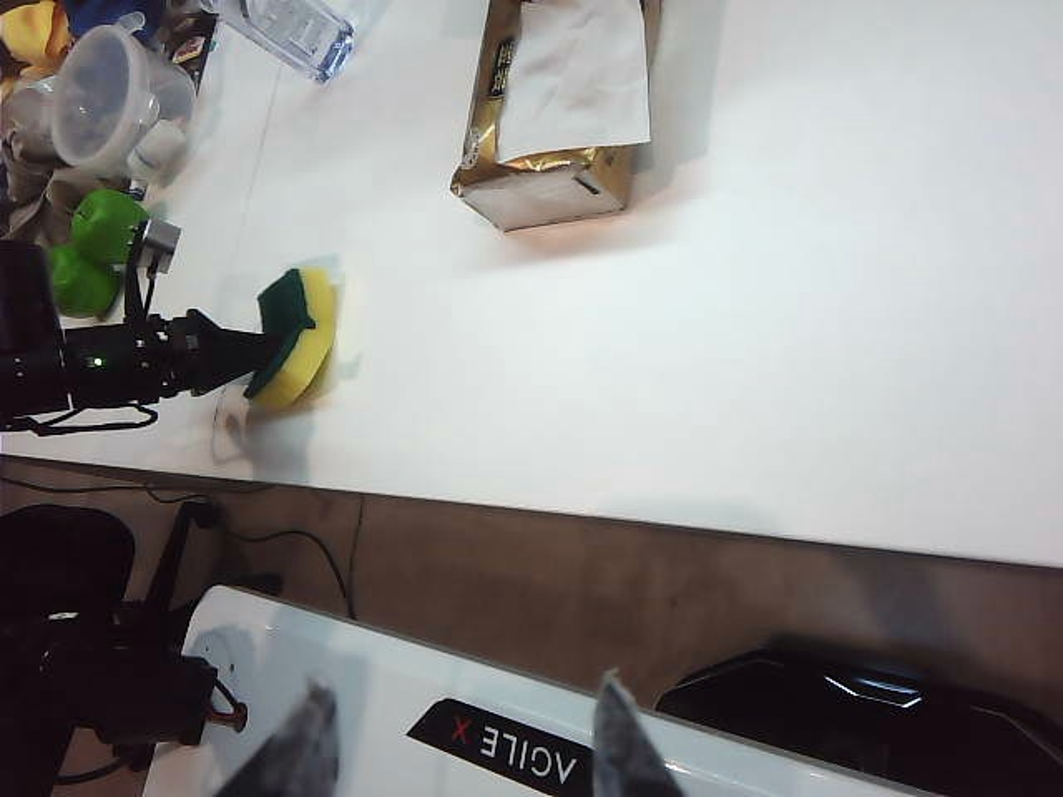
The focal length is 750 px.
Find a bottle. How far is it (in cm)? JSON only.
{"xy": [301, 32], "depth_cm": 66.6}
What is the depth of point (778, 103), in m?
0.391
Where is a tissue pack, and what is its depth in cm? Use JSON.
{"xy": [555, 186], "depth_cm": 42.5}
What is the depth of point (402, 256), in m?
0.561
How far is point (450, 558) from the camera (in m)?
1.558
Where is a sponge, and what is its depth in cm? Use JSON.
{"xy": [296, 306], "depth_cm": 59.9}
